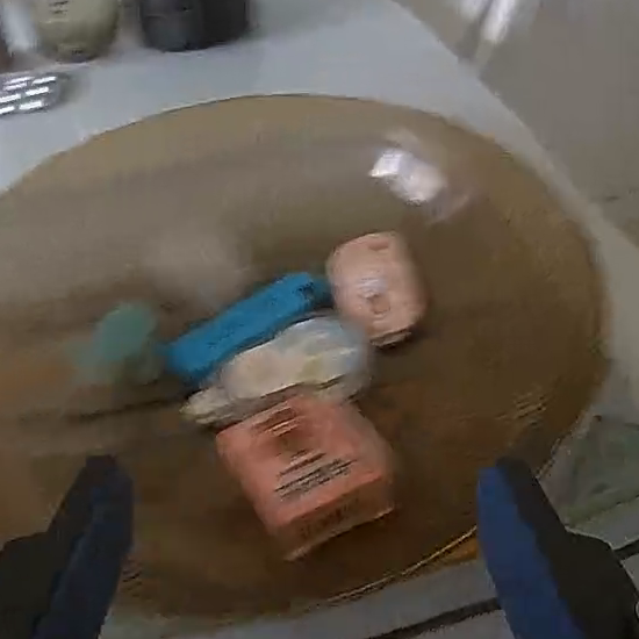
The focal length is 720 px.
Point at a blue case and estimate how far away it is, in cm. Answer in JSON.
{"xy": [248, 325], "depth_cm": 31.7}
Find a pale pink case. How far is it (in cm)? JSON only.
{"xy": [374, 287], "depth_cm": 32.0}
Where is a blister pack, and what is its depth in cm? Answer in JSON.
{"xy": [18, 92], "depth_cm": 56.7}
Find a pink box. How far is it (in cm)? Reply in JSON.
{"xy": [304, 473], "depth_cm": 24.3}
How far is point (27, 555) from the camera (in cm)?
8.6
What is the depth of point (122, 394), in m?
0.305
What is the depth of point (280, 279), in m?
0.341
